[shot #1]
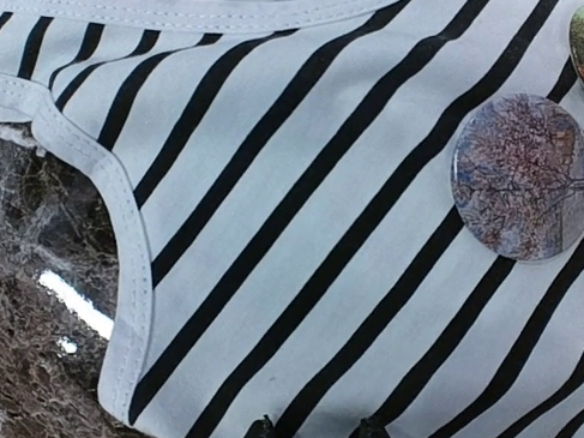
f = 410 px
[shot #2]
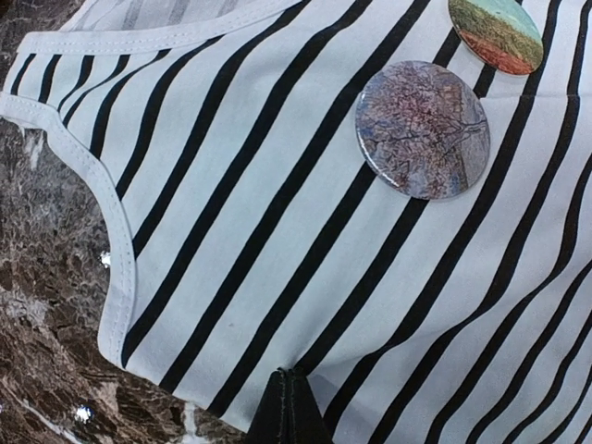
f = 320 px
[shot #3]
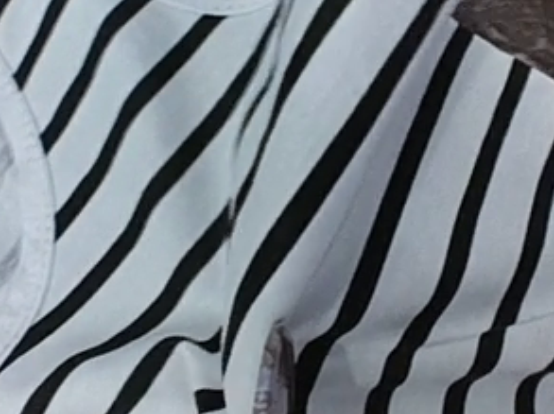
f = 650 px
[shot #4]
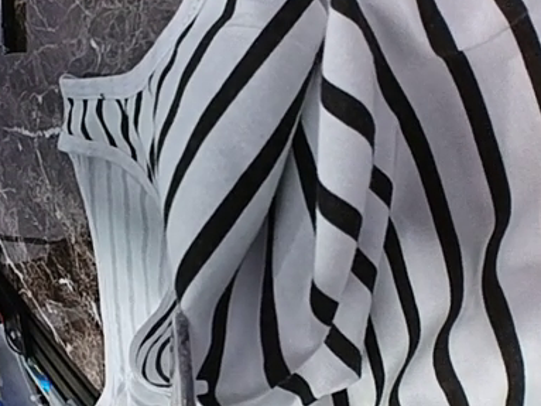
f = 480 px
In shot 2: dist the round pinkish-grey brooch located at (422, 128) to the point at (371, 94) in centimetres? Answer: I'd say 2.0 centimetres.
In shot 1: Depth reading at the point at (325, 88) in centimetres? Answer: I'd estimate 10.2 centimetres.
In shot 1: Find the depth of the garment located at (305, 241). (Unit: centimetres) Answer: I'd say 10.5 centimetres.
